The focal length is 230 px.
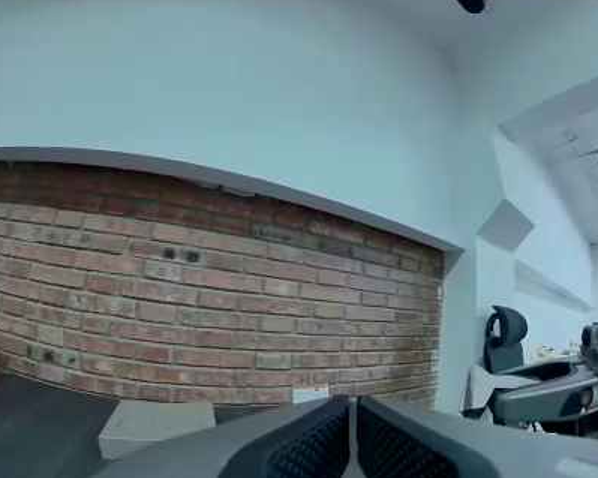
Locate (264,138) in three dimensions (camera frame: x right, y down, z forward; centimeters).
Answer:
(-10.7, -29.8, 68.6)

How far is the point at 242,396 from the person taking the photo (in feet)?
1.955

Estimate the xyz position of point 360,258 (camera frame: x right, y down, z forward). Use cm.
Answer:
(22.9, 6.9, 83.0)

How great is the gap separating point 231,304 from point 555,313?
3027mm

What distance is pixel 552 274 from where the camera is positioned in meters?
1.179

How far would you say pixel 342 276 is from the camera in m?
0.791

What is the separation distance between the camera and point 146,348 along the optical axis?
572 mm

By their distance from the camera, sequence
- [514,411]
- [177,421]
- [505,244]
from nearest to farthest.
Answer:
1. [514,411]
2. [177,421]
3. [505,244]

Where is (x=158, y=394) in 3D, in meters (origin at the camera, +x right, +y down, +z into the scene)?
(-0.441, 0.421, 0.538)

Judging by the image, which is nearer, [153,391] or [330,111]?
[153,391]

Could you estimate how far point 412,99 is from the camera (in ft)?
3.188

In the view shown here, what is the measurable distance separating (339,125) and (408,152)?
0.313m

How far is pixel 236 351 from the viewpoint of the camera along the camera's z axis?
2.079 ft

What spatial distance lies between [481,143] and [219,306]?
4.318 feet

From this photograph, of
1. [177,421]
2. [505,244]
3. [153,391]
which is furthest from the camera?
[505,244]

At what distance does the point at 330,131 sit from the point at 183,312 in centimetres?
72.9

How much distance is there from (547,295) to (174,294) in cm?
287.8

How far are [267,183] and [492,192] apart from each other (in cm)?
91.6

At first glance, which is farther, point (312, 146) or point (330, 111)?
point (330, 111)

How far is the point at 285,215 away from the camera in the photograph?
2.594ft

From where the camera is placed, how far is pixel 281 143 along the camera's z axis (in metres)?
0.697

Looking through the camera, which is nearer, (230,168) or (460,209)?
(230,168)

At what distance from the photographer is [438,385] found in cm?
76.5
